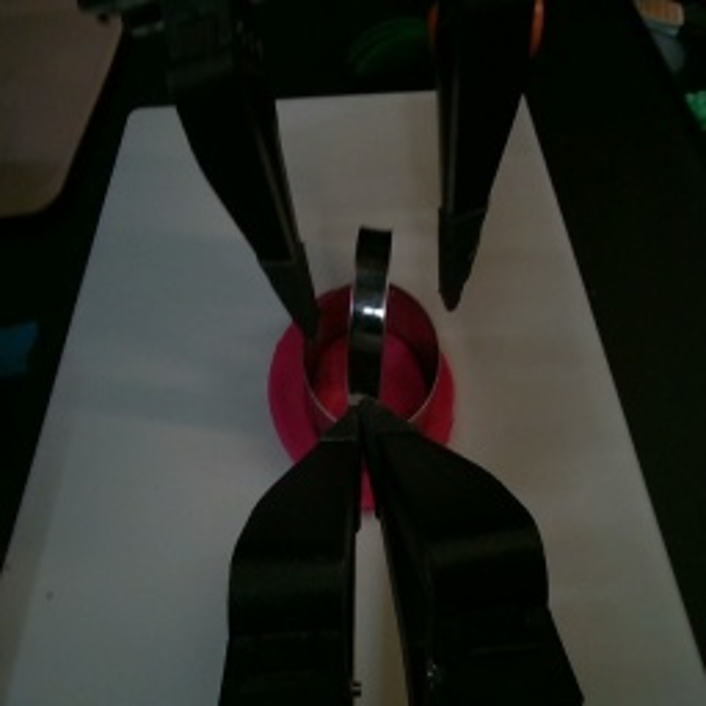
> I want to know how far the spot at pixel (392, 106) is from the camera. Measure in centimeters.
Roughly 28.2 centimeters from the viewpoint.
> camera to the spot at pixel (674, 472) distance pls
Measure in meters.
Its depth is about 0.187 meters.
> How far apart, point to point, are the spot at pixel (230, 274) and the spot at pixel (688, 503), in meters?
Looks like 0.230 meters.
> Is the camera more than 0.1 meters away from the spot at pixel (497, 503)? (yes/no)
no
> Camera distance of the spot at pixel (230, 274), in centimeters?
Depth: 23.2 centimeters.
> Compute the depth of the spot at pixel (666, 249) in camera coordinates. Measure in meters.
Somewhere near 0.234 meters.
